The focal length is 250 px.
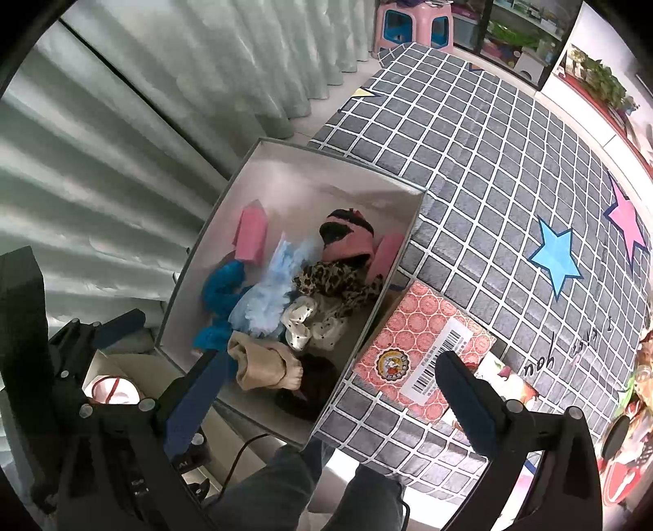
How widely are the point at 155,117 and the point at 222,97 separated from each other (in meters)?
0.237

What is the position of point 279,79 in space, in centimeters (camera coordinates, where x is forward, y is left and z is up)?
(73.5, 19.2, 77.1)

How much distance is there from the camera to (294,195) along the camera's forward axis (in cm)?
34.6

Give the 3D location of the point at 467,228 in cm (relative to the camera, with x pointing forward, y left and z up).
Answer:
(30.9, -19.3, 7.1)

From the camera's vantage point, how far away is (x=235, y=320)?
26.4cm

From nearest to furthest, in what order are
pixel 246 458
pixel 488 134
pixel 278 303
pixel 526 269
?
pixel 278 303
pixel 526 269
pixel 488 134
pixel 246 458

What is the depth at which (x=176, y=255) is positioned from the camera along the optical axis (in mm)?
889

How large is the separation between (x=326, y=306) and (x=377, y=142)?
0.263 metres

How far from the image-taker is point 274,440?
826mm

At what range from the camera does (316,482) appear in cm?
40.7

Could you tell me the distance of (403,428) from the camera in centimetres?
27.7

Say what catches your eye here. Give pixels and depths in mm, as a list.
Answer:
- grey checked mat [469, 163]: 320 mm
- white barcode label [424, 378]: 154 mm

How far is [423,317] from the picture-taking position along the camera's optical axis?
16.2cm

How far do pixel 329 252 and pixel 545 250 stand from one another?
336 millimetres

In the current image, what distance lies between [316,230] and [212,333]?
0.615ft

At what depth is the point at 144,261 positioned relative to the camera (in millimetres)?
705

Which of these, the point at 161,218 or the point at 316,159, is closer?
the point at 316,159
